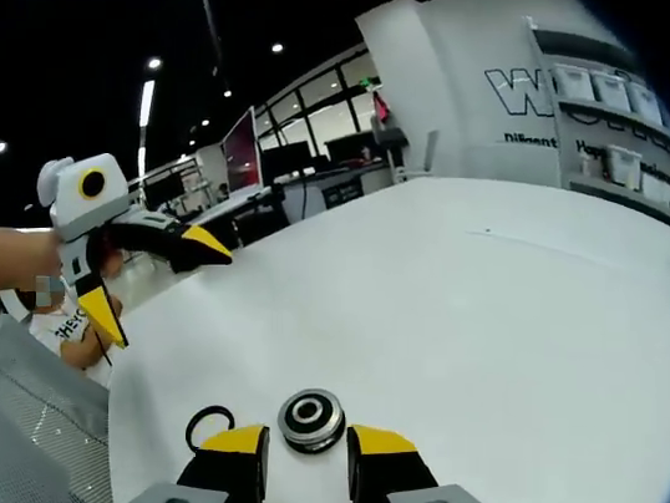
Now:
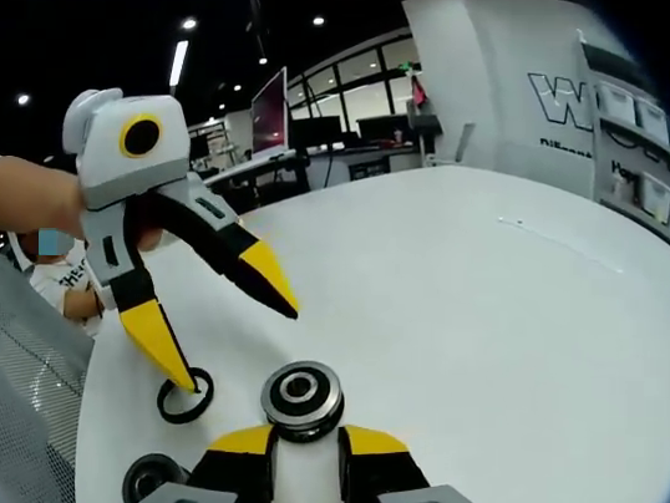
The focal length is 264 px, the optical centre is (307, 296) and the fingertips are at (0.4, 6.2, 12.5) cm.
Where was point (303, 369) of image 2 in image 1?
[309, 395]
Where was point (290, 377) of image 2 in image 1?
[300, 403]
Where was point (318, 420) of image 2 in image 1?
[325, 434]
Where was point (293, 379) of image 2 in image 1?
[302, 404]
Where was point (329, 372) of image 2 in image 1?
[330, 396]
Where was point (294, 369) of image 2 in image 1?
[302, 396]
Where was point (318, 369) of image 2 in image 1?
[321, 394]
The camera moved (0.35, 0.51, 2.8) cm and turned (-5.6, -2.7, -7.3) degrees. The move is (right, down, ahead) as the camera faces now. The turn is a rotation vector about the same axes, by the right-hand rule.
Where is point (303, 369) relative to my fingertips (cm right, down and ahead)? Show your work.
Match in image 1: (309, 395)
Lens distortion: small
With the camera's turn undone = (309, 395) rotated by (5.6, 2.7, 7.3) degrees = (311, 367)
Shift in x = 311 − 303 = 8 px, too small to triangulate
Depth ≈ 13.9 cm
Right of the camera = (x − centre x) × depth / focal length = (303 − 307) × 13.9 / 264 = -0.2 cm
Down from the camera = (y − centre y) × depth / focal length = (369 − 296) × 13.9 / 264 = 3.8 cm
From the fingertips = (right, down, depth) − fingertips = (-0.2, 3.8, 13.9) − (0.4, 6.2, 12.5) = (-0.6, -2.4, 1.4) cm
Between the fingers? no
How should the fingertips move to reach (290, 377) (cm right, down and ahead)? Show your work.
Match in image 1: (300, 403)
Lens distortion: too large to triangulate
Depth ≈ 13.5 cm
Right of the camera ≈ -0.9 cm
Down from the camera ≈ 4.3 cm
From the fingertips = (right, down, depth) − fingertips = (-0.9, 4.3, 13.5) − (0.4, 6.2, 12.5) = (-1.3, -1.9, 1.0) cm
Between the fingers? no
